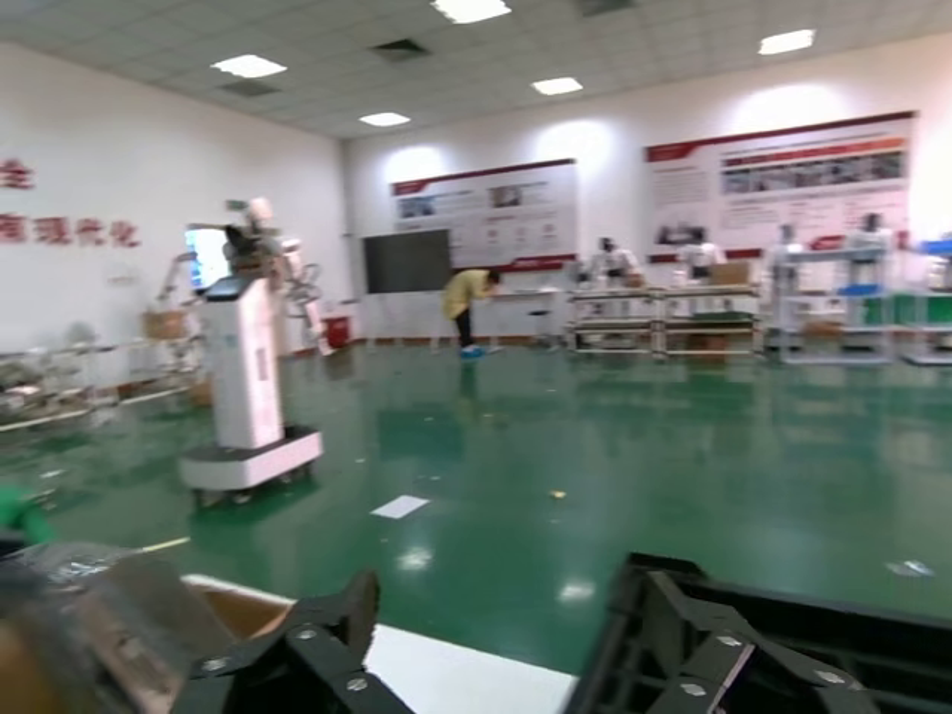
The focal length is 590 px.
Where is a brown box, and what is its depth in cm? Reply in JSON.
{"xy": [729, 274], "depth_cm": 565.7}
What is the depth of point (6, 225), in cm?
477.6
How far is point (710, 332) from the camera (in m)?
5.838
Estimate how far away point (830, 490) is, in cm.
271.9
